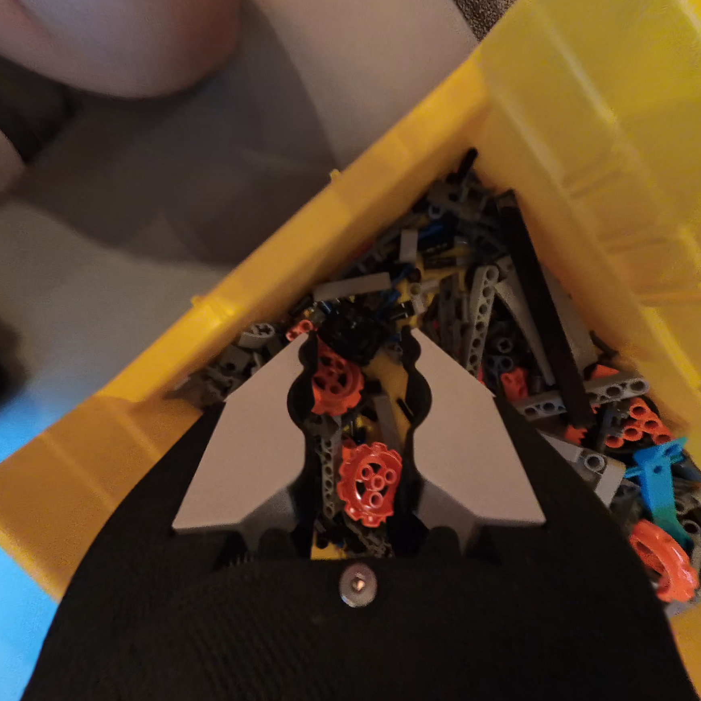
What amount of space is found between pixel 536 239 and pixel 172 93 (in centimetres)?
19.2

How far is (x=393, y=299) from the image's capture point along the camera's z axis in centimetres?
15.2

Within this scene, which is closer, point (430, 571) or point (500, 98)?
point (430, 571)

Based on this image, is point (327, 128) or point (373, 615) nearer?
point (373, 615)

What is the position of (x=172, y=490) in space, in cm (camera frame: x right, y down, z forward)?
(-3.8, 3.0, 7.0)

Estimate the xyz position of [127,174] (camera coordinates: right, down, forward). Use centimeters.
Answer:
(-11.8, -9.3, 18.0)

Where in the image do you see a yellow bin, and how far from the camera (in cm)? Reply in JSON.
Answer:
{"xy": [604, 99], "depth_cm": 8.4}

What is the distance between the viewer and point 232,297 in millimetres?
132

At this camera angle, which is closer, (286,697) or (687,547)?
(286,697)

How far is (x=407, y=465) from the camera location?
0.241ft

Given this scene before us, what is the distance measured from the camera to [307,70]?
0.163 meters

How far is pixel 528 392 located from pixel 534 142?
100 mm

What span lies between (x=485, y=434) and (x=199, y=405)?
14.5cm

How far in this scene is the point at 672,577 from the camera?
0.450 ft

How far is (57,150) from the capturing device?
0.182 m

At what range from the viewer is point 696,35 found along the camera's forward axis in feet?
0.204

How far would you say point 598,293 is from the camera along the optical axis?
13.2cm

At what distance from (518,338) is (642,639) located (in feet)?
0.398
